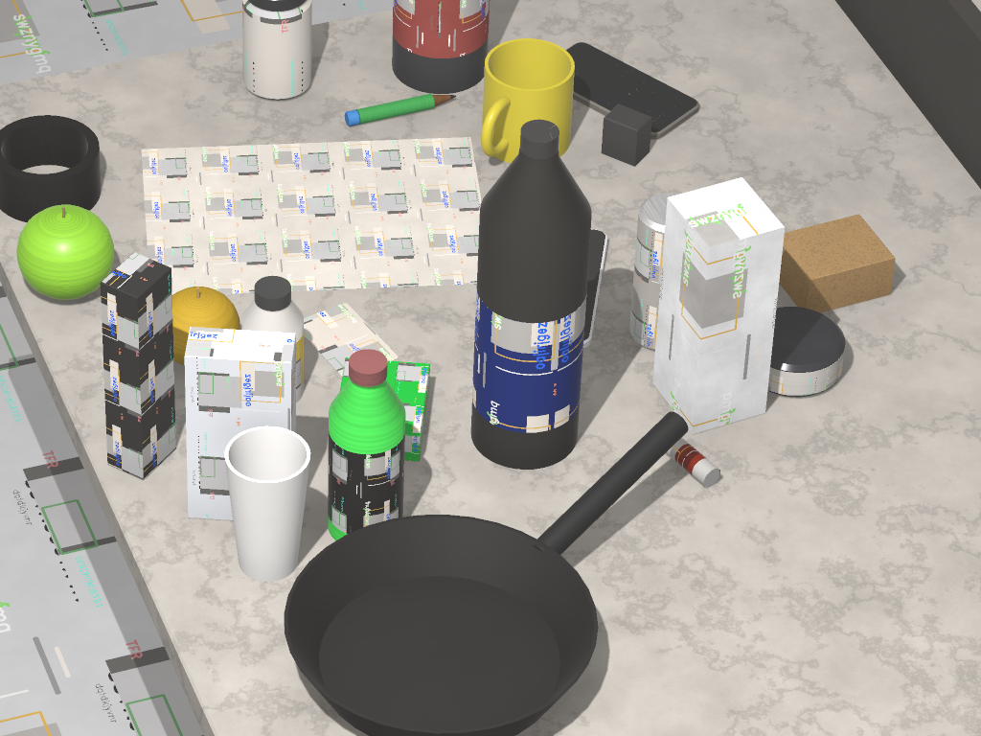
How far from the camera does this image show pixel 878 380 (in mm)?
3242

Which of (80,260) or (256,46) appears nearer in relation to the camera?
(80,260)

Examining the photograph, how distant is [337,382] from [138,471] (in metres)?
0.202

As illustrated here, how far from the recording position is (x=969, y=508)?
122.99 inches

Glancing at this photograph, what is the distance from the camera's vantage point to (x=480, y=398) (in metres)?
3.120

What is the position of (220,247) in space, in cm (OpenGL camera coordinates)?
(-23.4, 10.5, -334.9)

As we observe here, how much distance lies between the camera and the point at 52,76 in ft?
11.592

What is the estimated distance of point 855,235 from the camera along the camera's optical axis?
3.325 metres

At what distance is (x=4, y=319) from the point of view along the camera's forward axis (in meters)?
4.659

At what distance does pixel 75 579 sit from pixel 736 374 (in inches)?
53.36

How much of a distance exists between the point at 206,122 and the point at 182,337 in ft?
1.187

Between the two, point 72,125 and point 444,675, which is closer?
point 444,675

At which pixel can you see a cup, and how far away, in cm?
(267, 498), 296.3 cm

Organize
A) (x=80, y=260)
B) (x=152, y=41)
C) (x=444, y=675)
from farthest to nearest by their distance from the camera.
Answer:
(x=152, y=41) → (x=80, y=260) → (x=444, y=675)

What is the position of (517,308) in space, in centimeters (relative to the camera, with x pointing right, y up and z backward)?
(2.2, 4.7, -303.4)

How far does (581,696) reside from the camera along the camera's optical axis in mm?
2945

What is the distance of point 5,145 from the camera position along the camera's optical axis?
3.384 m

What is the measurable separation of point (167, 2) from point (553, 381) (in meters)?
2.205
